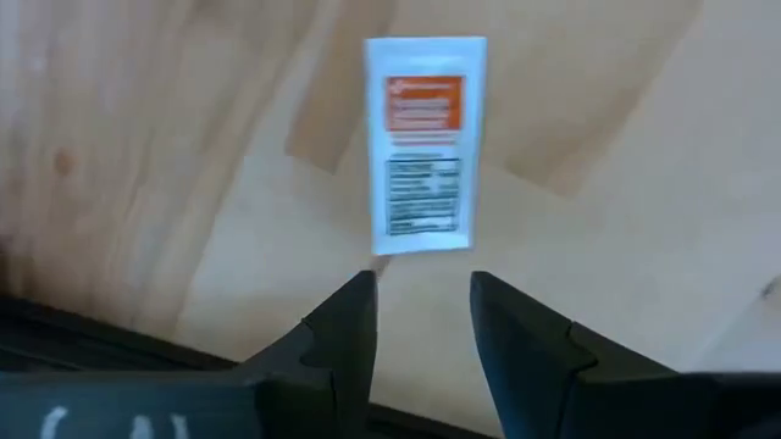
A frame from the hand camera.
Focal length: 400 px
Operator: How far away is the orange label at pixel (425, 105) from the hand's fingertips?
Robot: approx. 0.051 m
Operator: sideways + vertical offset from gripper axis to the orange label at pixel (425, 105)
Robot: 0.002 m to the left; 0.049 m up
